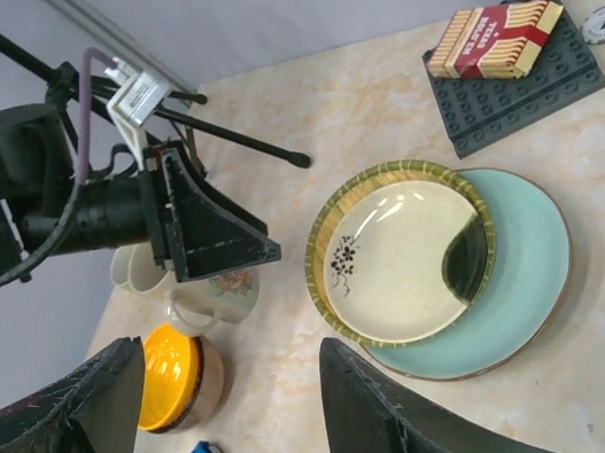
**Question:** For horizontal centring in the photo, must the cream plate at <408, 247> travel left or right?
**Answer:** left

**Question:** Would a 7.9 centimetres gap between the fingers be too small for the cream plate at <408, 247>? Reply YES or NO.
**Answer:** YES

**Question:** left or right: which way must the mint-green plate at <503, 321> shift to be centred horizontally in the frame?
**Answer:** left

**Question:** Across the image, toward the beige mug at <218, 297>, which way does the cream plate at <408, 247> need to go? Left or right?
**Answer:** left

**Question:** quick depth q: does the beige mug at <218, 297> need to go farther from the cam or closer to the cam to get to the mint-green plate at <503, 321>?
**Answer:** closer

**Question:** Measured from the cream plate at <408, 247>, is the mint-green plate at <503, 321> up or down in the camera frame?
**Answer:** down

